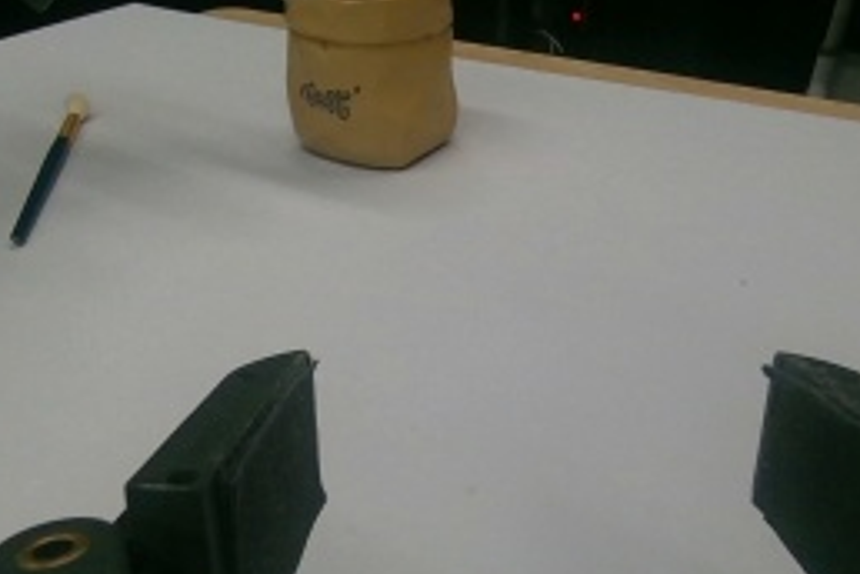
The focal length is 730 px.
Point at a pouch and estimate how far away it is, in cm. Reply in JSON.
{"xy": [371, 78], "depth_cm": 32.2}
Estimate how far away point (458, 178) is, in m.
0.34
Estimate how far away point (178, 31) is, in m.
0.56
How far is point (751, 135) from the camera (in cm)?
37.8
